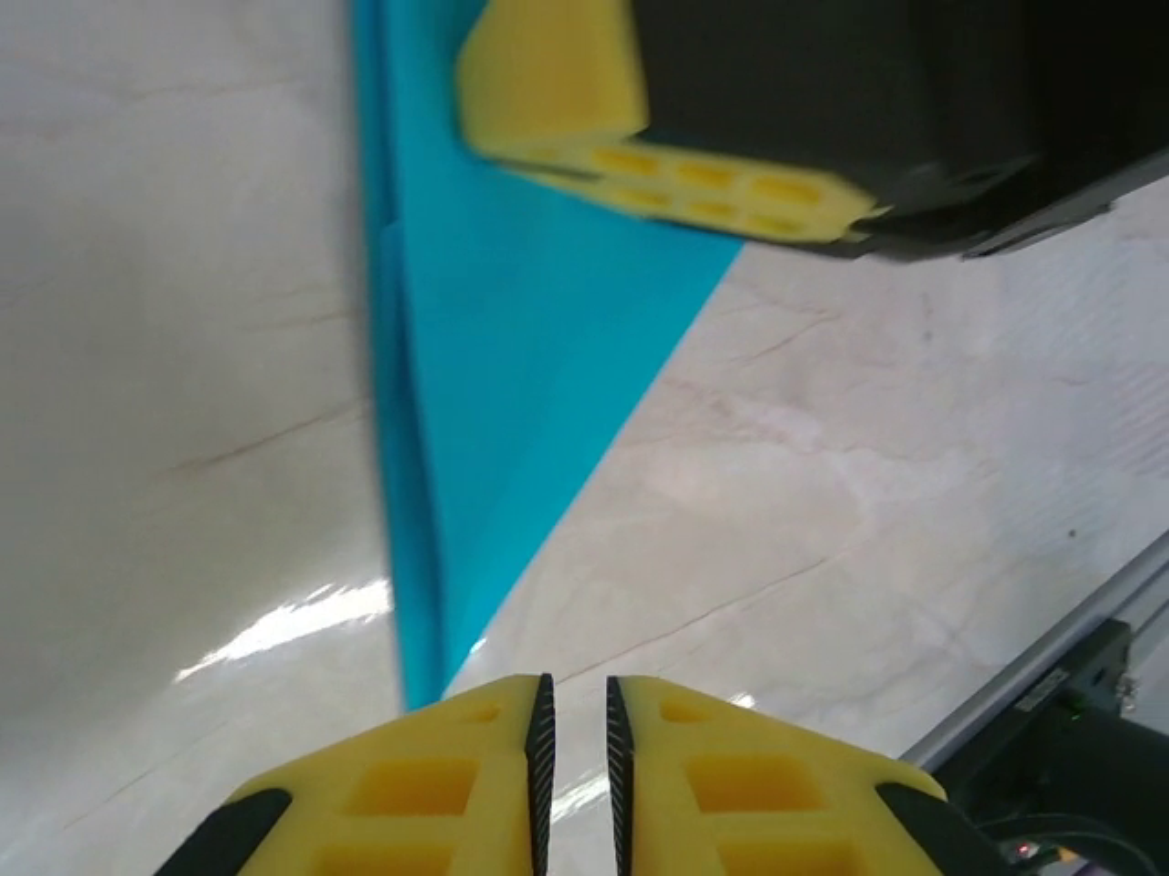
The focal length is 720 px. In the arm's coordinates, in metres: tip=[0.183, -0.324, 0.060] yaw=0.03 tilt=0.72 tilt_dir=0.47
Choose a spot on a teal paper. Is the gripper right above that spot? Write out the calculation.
Teal paper: at (530, 309)
Spot straight below the gripper: (419, 604)
Offset right in the image ≈ 0.024 m
Offset up in the image ≈ 0.052 m
Image right, in the arm's axes = (cos(yaw), sin(yaw)) = (cos(0.03), sin(0.03)) = (1.000, 0.030)
Image up, in the arm's axes = (-sin(yaw), cos(yaw)) = (-0.030, 1.000)
Move = offset right * image right + offset up * image up = 0.024 * (1.000, 0.030) + 0.052 * (-0.030, 1.000) = (0.022, 0.053) m
Target = tip + move = (0.183, -0.324) + (0.022, 0.053) = (0.205, -0.271) m
Distance to move = sqrt(0.022^2 + 0.053^2) = 0.057 m
Lined up (within 0.02 m)? 0.057 >= 0.02, so no
